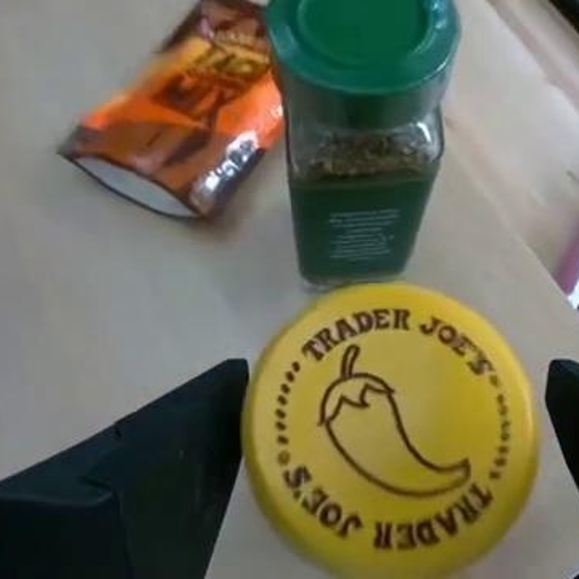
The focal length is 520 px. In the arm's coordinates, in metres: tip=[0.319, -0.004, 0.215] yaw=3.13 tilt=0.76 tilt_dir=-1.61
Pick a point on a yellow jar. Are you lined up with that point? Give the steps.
Yellow jar: at (388, 423)
Where the gripper would land, going straight down: (401, 381)
Gap right in the image ~ -0.006 m
Gap up in the image ~ -0.013 m
Image right, in the arm's axes = (cos(yaw), sin(yaw)) = (cos(3.13), sin(3.13)) = (-1.000, 0.012)
Image up, in the arm's axes = (-sin(yaw), cos(yaw)) = (-0.012, -1.000)
Move = gap right * image right + gap up * image up = -0.006 * (-1.000, 0.012) + (-0.013) * (-0.012, -1.000) = (0.006, 0.013) m
New position = tip + move = (0.319, -0.004) + (0.006, 0.013) = (0.325, 0.009) m
Length of the move = sqrt(0.006**2 + 0.013**2) = 0.014 m
Lined up (within 0.02 m)? 0.014 < 0.02, so yes
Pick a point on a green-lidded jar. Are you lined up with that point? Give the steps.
Green-lidded jar: at (364, 129)
Where the gripper would land, going straight down: (401, 381)
Gap right in the image ~ -0.009 m
Gap up in the image ~ 0.056 m
Image right, in the arm's axes = (cos(yaw), sin(yaw)) = (cos(3.13), sin(3.13)) = (-1.000, 0.012)
Image up, in the arm's axes = (-sin(yaw), cos(yaw)) = (-0.012, -1.000)
Move = gap right * image right + gap up * image up = -0.009 * (-1.000, 0.012) + 0.056 * (-0.012, -1.000) = (0.008, -0.056) m
New position = tip + move = (0.319, -0.004) + (0.008, -0.056) = (0.327, -0.060) m
Length of the move = sqrt(0.008**2 + (-0.056)**2) = 0.057 m
Lined up (within 0.02 m)? 0.057 >= 0.02, so no
